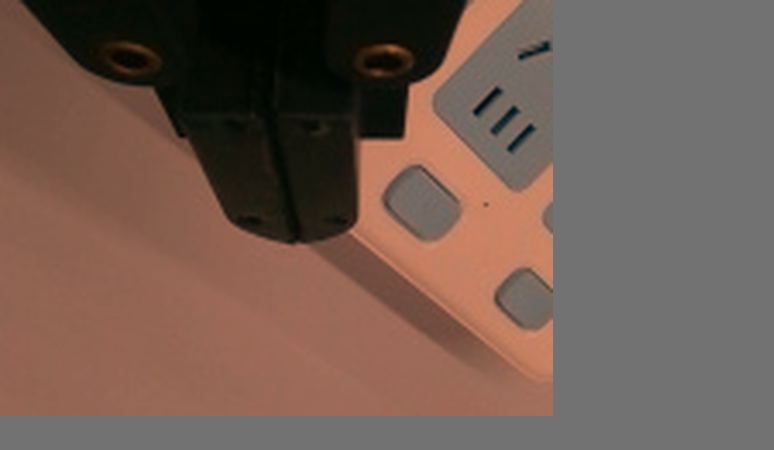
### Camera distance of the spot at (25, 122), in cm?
17.0 cm.

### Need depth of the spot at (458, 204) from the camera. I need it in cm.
16.3 cm.

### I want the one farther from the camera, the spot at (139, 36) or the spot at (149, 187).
The spot at (149, 187).

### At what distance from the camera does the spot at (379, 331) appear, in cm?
21.1 cm.

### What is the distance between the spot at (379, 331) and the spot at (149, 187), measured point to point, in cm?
7.7 cm.

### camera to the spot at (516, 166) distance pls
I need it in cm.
16.3 cm.

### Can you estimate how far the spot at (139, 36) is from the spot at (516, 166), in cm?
11.3 cm.

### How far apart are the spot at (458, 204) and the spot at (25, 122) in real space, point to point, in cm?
9.6 cm.

